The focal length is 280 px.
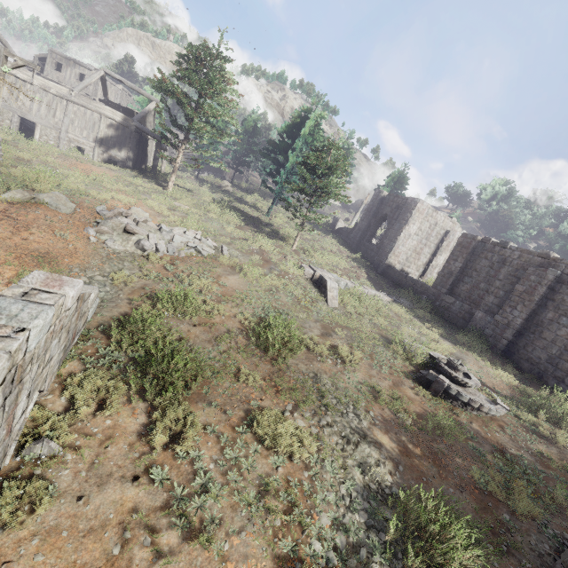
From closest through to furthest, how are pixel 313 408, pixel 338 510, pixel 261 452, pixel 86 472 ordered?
pixel 86 472, pixel 338 510, pixel 261 452, pixel 313 408

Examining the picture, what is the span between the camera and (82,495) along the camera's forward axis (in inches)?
174

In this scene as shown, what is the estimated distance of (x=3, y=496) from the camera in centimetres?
399

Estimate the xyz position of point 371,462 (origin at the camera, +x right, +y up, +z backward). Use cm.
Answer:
(206, -422, -671)

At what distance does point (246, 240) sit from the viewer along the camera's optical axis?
1767cm

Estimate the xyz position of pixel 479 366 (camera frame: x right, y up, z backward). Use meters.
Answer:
(9.36, -3.92, -13.58)

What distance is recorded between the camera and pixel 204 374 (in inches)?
281

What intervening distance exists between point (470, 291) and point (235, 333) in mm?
16429

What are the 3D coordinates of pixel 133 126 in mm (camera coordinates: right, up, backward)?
(-12530, 13122, -23656)

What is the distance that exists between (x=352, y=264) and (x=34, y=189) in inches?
780

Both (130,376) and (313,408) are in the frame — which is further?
(313,408)

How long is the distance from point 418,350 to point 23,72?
107 feet

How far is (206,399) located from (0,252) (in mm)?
7254

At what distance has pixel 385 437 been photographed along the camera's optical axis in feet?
24.9

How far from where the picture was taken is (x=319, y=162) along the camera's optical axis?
17547 millimetres

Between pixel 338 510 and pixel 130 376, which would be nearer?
pixel 338 510

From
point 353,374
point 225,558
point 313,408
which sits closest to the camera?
point 225,558

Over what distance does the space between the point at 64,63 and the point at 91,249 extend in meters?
37.9

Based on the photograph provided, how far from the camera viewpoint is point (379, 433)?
25.2ft

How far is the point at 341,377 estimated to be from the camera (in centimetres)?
939

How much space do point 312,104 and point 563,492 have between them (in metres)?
28.6

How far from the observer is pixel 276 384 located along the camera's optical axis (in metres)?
8.13

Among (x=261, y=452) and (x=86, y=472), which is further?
(x=261, y=452)
